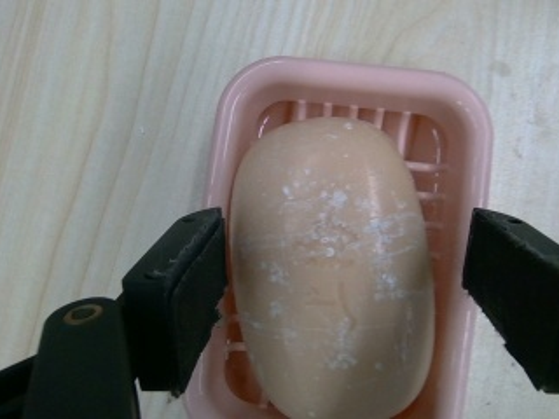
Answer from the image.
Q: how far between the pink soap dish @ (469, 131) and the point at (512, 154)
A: 0.041 m
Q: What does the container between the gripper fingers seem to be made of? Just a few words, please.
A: Glossy plastic
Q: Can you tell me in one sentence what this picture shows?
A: A bar of soap with whitish marks sits in a pink dish on a pale wood-grain surface, with black gripper fingers on either side.
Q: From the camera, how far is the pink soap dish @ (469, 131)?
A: 0.108 m
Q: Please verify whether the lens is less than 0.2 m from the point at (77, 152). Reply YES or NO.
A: YES
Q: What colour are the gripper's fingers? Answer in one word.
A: Black
